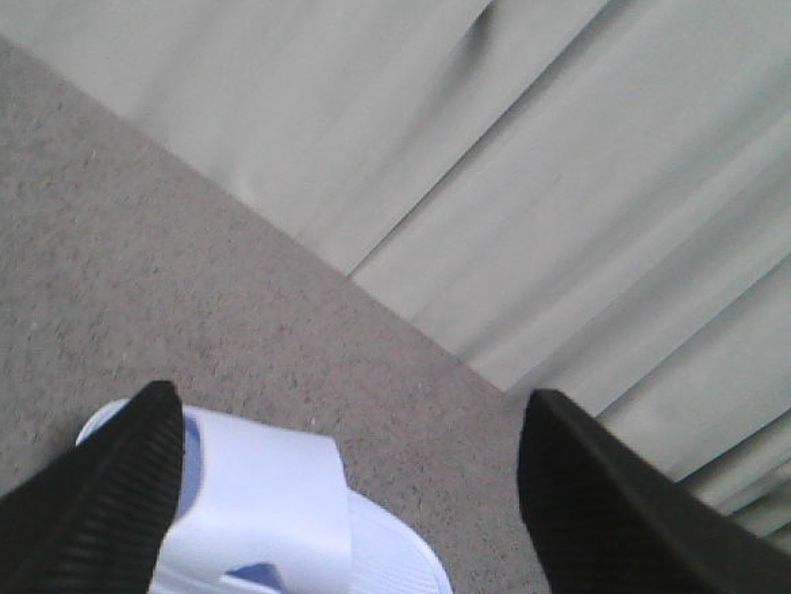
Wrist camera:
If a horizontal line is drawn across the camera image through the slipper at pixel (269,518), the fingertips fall above it.
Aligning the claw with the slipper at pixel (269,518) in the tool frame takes 4 cm left and 14 cm down.
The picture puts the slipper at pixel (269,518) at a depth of 29 cm.
